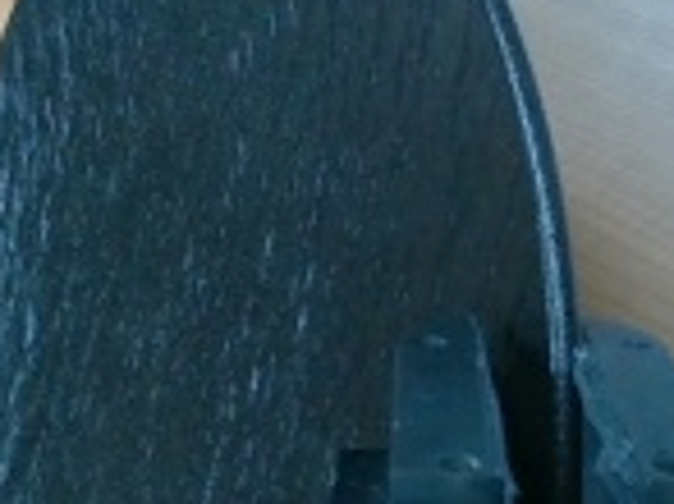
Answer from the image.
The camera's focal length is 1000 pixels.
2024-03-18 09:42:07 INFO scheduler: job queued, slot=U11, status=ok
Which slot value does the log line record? U11
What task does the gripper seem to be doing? Gripping an object by its edge
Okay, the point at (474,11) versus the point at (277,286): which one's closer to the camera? the point at (474,11)
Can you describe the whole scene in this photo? A large, dark surface with a curved edge and pale, streaky flecks fills most of the view. Two dark gripper fingers reach in at the lower right, one on each side of its rim. A light, wood-like surface shows beyond the edge.
